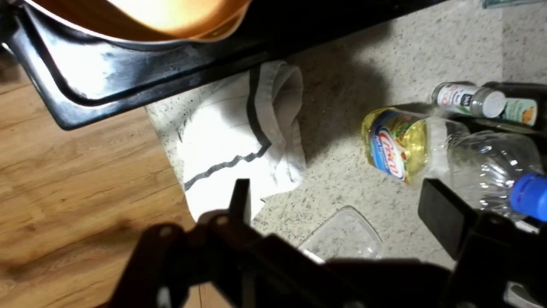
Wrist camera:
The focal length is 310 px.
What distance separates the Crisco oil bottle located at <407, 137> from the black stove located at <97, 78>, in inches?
16 inches

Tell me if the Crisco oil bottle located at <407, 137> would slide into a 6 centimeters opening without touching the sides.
No

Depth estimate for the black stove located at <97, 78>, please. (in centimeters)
35 centimeters

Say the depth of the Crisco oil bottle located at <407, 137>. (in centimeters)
44 centimeters

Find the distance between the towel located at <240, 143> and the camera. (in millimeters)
439 millimeters

